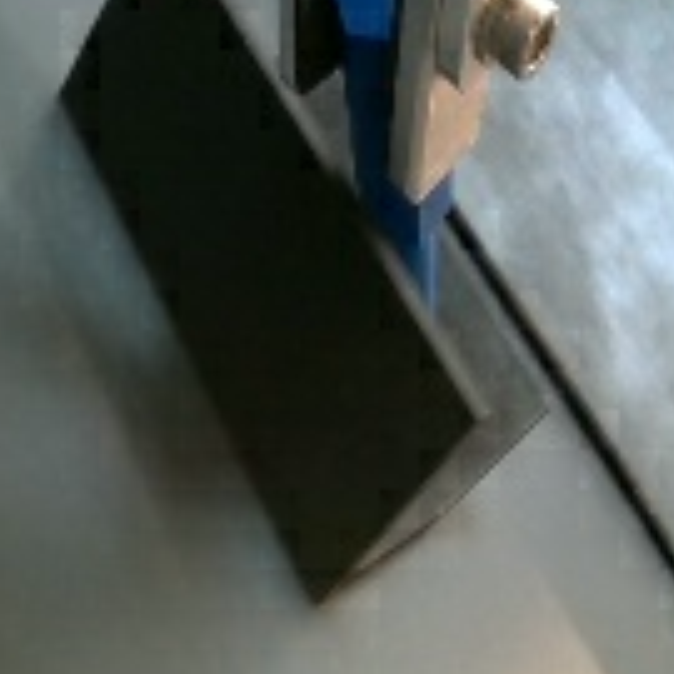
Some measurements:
Between the point at (656, 506) and the fixture at (262, 262), the one that lies farther from the camera is the point at (656, 506).
In this image, the depth of the point at (307, 327) is roughly 16.5 cm.
The scene depth at the point at (661, 431) is 36.5 cm.
In this image, the depth of the point at (446, 521) is roughly 22.8 cm.
In camera coordinates, the point at (571, 277) has a depth of 38.7 cm.
In camera coordinates, the point at (317, 566) has a depth of 16.6 cm.
